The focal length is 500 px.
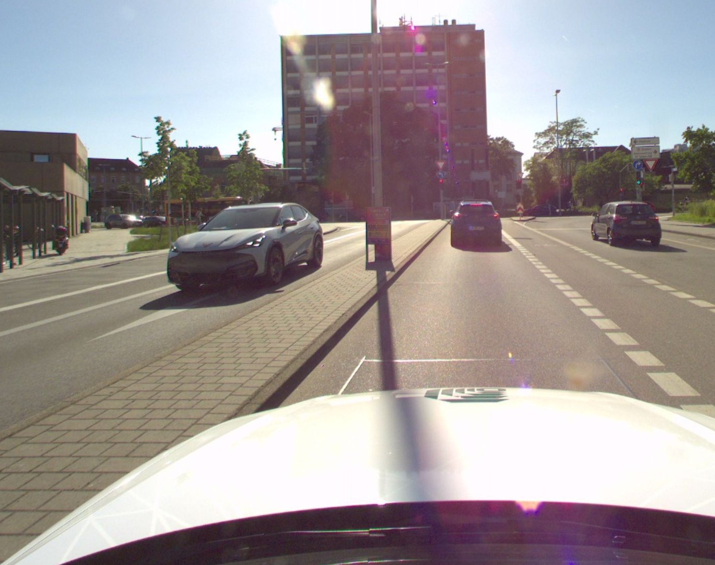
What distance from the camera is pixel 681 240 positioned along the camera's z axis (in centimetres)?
1694

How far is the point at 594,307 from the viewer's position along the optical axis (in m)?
6.87

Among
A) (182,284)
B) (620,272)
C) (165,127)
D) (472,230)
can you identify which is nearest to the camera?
(620,272)

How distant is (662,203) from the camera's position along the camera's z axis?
6109 centimetres

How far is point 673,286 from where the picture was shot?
8.09 metres

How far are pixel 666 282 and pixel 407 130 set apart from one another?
70.0 meters

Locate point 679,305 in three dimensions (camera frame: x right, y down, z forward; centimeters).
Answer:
(470, 39, 667)

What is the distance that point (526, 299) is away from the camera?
7.58m

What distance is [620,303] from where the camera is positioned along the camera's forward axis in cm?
699

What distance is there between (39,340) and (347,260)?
7.42 m

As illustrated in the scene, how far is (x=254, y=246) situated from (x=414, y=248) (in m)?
6.00

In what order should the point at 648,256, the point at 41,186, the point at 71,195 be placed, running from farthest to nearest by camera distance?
1. the point at 71,195
2. the point at 41,186
3. the point at 648,256

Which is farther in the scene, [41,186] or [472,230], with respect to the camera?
[41,186]

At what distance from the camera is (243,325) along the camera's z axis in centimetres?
624

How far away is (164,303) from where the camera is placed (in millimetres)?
9084

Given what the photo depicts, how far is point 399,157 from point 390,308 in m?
69.4

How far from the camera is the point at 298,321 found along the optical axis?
6.40m

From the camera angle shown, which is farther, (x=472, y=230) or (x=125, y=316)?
(x=472, y=230)

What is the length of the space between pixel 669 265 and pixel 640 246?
16.0 ft

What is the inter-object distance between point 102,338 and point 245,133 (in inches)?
1010

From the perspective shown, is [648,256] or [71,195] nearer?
[648,256]

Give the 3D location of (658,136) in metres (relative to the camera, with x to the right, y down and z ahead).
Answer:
(18.17, -8.51, 26.46)

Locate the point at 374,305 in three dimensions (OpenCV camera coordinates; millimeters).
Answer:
(307, 320, 7609)
